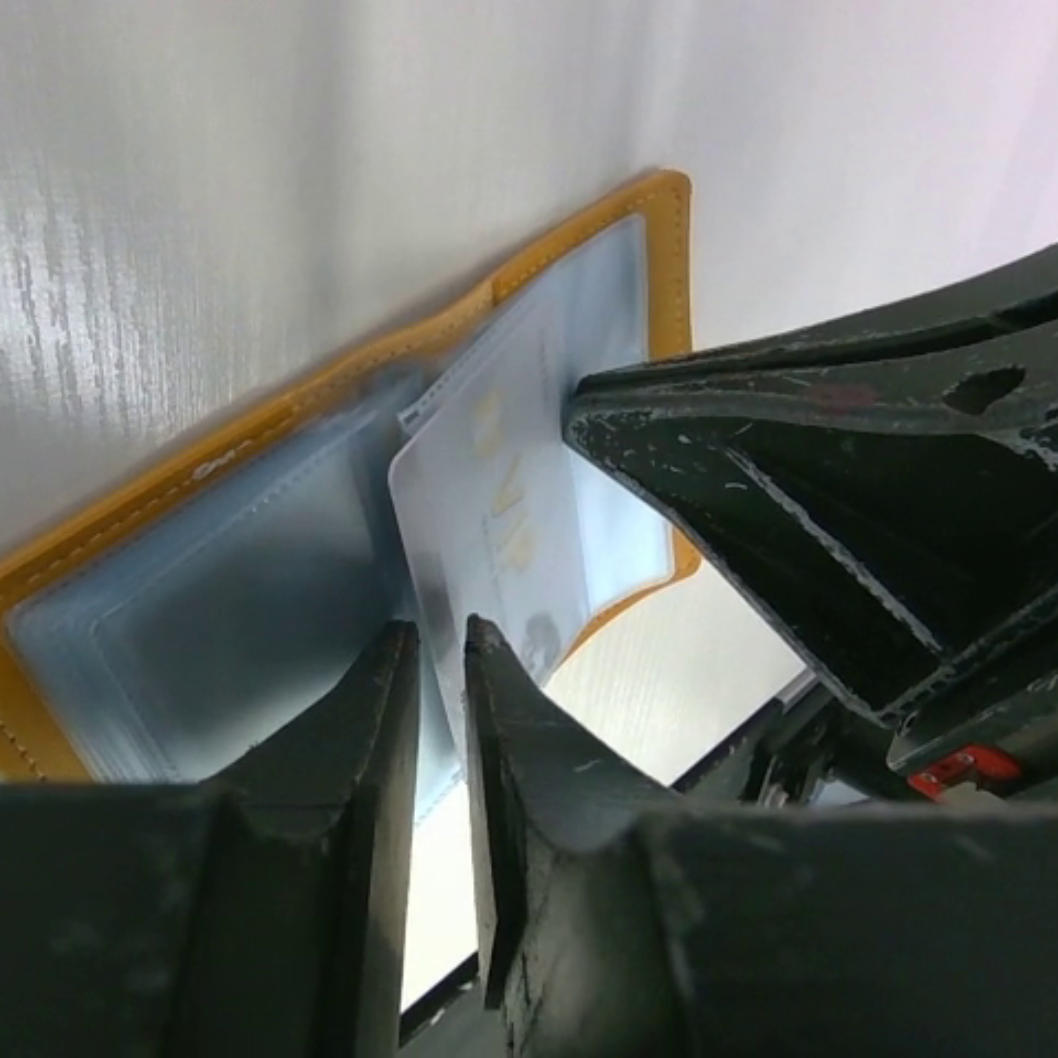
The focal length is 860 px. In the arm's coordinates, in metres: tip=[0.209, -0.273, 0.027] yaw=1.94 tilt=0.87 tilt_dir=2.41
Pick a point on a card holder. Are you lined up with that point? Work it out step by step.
Card holder: pixel (128, 649)
Spot straight below the gripper: (372, 603)
Gap right in the picture ~ -0.049 m
Gap up in the picture ~ 0.020 m (measured in the arm's xy plane; from this camera angle, the point appears below the landing spot)
Picture right, in the arm's axes = (cos(yaw), sin(yaw)) = (cos(1.94), sin(1.94)) = (-0.361, 0.933)
Picture up, in the arm's axes = (-sin(yaw), cos(yaw)) = (-0.933, -0.361)
Move = gap right * picture right + gap up * picture up = -0.049 * (-0.361, 0.933) + 0.020 * (-0.933, -0.361) = (-0.001, -0.053) m
Goal = tip + move = (0.209, -0.273) + (-0.001, -0.053) = (0.208, -0.326) m
Length of the move = sqrt((-0.001)**2 + (-0.053)**2) = 0.053 m
Lined up (within 0.02 m)? 0.053 >= 0.02, so no
